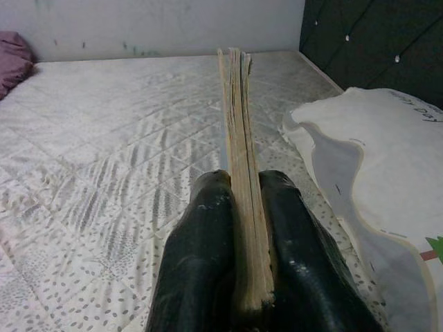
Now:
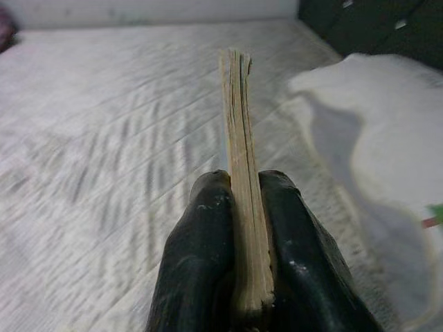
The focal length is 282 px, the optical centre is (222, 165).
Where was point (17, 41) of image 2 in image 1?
[36, 72]
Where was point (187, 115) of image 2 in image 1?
[193, 143]
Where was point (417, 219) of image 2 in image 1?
[417, 251]
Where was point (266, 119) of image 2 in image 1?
[270, 147]
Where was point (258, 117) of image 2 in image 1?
[262, 146]
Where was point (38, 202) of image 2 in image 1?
[48, 228]
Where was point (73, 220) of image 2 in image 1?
[81, 246]
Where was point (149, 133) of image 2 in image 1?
[156, 161]
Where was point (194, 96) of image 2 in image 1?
[200, 125]
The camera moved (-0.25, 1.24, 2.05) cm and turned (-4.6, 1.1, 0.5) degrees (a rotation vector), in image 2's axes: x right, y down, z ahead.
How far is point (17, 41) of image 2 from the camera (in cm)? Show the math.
Same point in image 1: (36, 72)
Lens distortion: small
Without the rotation = (36, 72) rotated by (4.6, -1.1, -0.5) degrees = (21, 46)
Parallax in y = 46 − 41 = 5 px, too small to triangulate
Estimated depth ≈ 114.6 cm
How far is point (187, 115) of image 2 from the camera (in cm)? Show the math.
Same point in image 1: (193, 143)
Lens distortion: small
Without the rotation = (193, 143) rotated by (4.6, -1.1, -0.5) degrees = (187, 120)
Parallax in y = 120 − 115 = 5 px, too small to triangulate
Estimated depth ≈ 74.4 cm
